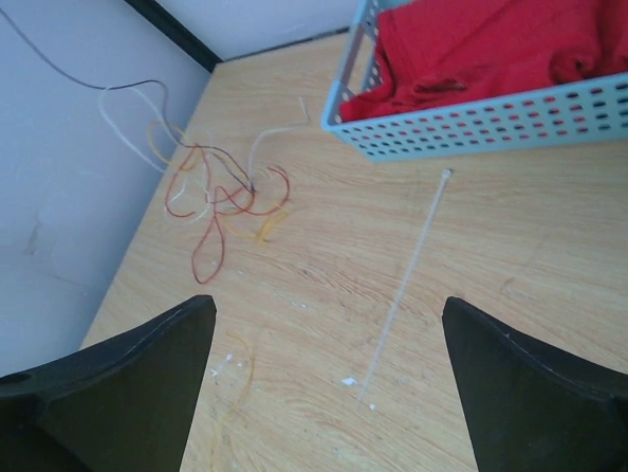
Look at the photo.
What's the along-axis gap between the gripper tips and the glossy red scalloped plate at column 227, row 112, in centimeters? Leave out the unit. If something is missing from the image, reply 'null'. null
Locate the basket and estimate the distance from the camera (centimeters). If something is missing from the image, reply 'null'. column 476, row 118, 34.2cm
